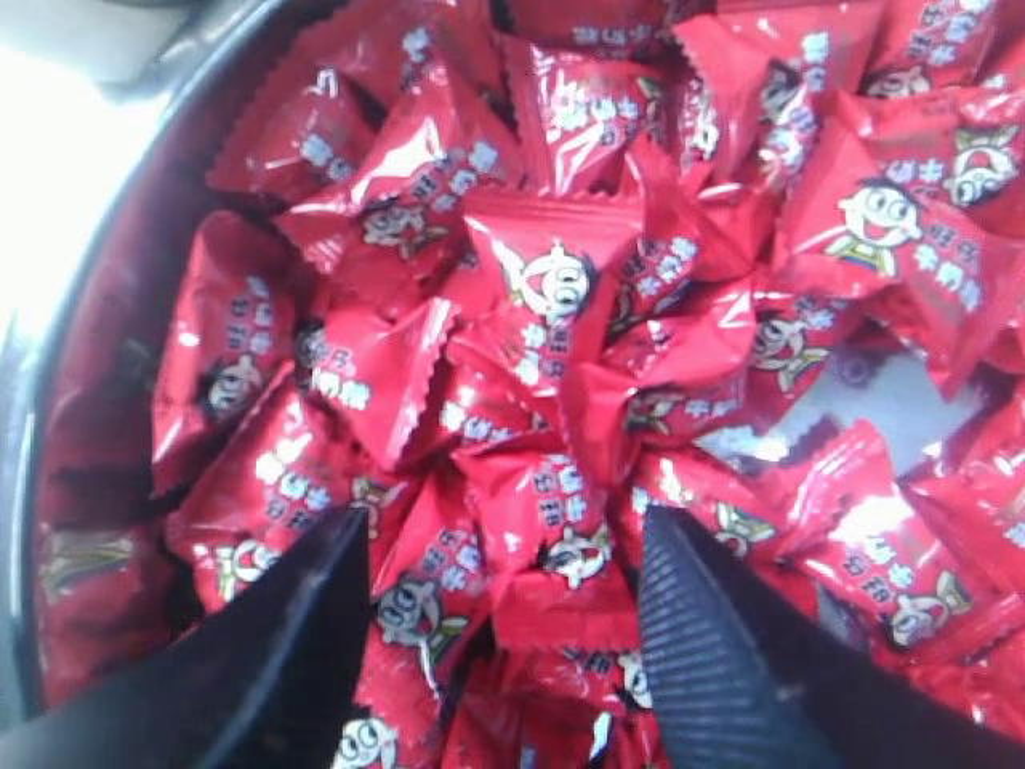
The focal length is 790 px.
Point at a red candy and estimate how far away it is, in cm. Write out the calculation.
Position in the image: (229, 340)
Edge pixels: (191, 479), (260, 229)
Apparent size = sqrt((260 - 191)^2 + (479 - 229)^2) = 259 px
Physical size: about 4.3 cm
Depth = focal length * physical size / apparent size = 790 * 4.3 / 259 = 13.1 cm
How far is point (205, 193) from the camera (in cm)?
12.9
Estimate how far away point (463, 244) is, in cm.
13.9
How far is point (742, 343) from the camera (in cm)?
13.1
